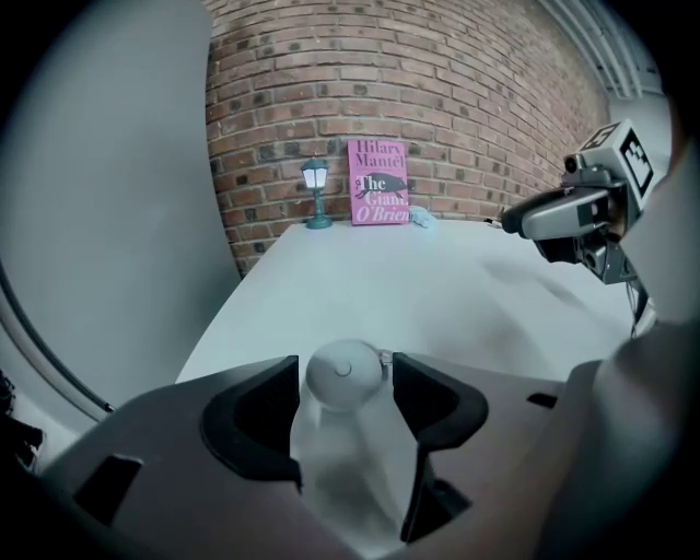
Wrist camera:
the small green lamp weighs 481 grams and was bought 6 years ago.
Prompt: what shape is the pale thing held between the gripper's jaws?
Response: it's round.

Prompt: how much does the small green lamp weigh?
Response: the small green lamp weighs 481 grams.

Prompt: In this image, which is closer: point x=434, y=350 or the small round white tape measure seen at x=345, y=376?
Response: the small round white tape measure seen at x=345, y=376

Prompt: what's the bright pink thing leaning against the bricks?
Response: it's a book with a dark animal on its cover.

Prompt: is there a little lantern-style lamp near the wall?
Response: yes, there is

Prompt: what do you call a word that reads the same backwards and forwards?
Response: a palindrome

